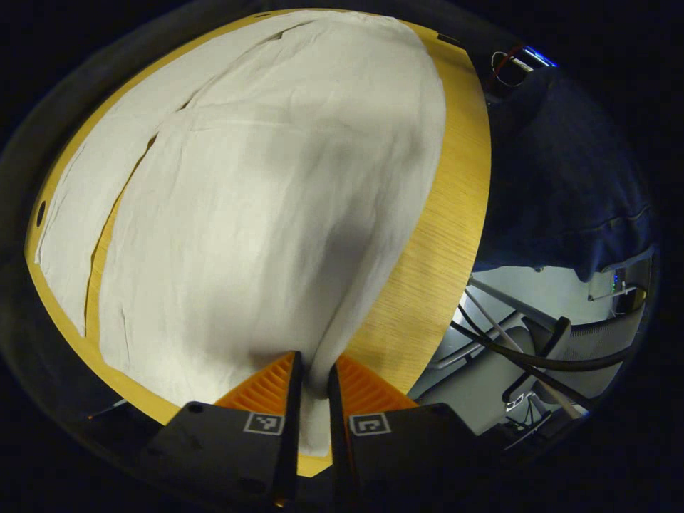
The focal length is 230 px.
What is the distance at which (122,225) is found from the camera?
0.378ft

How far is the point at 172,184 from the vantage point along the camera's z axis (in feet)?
0.398

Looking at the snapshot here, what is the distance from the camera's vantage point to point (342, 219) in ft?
0.433

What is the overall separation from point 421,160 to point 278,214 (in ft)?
0.337

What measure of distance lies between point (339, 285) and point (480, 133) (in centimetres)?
19.0

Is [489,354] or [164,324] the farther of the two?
[489,354]

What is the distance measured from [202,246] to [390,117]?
167mm

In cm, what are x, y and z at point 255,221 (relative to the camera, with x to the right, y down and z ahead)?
(-5.2, -2.4, 12.8)

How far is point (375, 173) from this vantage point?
134 millimetres

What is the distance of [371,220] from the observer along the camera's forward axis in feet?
0.439

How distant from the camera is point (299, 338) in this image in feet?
0.424

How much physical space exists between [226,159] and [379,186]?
0.103 metres

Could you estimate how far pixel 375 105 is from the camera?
0.137 m

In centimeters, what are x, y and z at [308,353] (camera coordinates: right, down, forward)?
(-2.0, 6.9, 13.0)

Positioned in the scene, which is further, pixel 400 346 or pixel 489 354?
pixel 489 354

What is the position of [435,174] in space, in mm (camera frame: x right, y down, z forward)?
(65, -63, 138)

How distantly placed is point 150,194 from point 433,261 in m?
0.207

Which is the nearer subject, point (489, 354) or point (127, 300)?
point (127, 300)

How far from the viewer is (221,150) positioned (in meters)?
0.126

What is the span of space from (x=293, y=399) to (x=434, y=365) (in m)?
0.575

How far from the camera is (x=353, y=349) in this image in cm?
13.2
